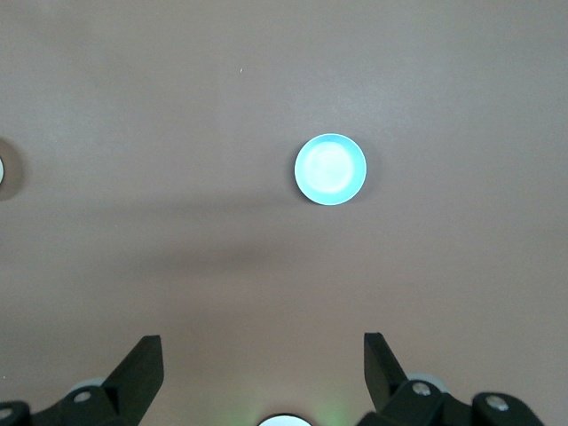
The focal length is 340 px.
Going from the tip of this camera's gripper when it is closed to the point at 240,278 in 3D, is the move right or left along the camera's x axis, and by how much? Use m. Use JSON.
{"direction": "left", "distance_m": 0.078}

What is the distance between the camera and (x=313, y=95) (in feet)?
1.949

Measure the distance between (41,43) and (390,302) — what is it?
78.4 centimetres

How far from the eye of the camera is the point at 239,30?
1.893 feet

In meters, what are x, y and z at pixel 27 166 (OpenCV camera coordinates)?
(-0.482, -0.090, 0.634)

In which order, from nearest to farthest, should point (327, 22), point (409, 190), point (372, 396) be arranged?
point (372, 396), point (327, 22), point (409, 190)

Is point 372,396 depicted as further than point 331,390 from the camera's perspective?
No

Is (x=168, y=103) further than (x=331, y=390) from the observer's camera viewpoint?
No

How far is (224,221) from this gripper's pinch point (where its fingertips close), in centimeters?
49.2

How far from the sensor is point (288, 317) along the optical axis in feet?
2.214

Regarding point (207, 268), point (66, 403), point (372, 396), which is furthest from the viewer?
point (207, 268)

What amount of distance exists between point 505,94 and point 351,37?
0.924 feet

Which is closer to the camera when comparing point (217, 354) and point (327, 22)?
point (327, 22)

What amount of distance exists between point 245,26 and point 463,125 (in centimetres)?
41.2

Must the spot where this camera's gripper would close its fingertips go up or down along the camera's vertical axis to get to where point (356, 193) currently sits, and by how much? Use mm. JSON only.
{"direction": "up", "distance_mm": 97}

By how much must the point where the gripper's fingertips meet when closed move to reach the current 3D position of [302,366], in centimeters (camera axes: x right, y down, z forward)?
(4.3, 25.0, 53.1)

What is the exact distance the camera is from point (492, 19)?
22.06 inches

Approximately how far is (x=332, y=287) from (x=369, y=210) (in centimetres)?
16.3

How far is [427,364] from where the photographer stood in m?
0.684

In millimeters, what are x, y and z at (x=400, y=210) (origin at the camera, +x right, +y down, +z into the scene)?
(209, -7, 628)

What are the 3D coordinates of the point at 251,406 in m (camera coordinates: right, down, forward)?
(-0.073, 0.405, 0.718)

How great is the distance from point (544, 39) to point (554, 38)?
0.015 m

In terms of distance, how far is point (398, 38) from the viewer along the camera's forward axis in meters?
0.571

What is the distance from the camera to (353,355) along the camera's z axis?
26.98 inches

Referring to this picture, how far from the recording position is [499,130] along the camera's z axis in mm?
594

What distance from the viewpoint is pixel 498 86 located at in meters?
0.579

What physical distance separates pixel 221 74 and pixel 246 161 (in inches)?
6.09
